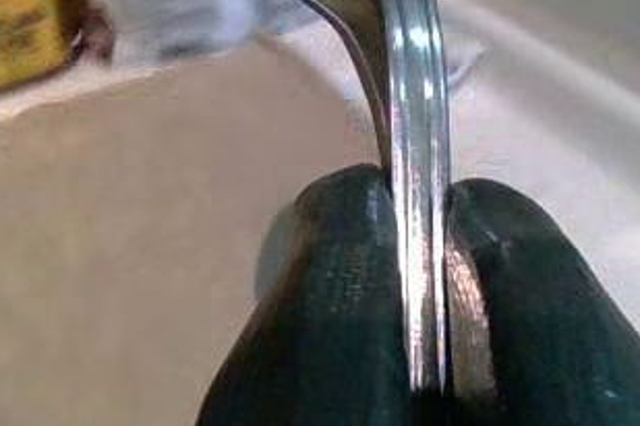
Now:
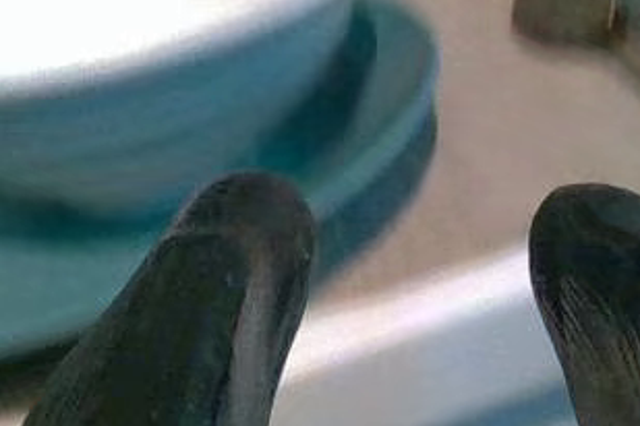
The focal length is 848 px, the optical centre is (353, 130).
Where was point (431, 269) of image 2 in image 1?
out of view
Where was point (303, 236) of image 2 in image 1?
on the gripper
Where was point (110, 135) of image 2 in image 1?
out of view
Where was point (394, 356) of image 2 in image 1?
out of view
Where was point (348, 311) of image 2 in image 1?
out of view
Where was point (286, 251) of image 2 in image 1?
on the gripper
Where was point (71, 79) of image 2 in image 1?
out of view
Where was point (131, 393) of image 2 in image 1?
on the gripper
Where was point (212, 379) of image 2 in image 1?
on the gripper
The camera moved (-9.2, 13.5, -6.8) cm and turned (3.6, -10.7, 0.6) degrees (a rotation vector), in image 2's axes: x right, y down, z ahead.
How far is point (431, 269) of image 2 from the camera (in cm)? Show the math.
Same point in image 1: out of view, so can't triangulate
Depth ≈ 21.3 cm
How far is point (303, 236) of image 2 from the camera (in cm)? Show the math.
Same point in image 1: it moves with the camera, so can't triangulate
Depth ≈ 9.9 cm
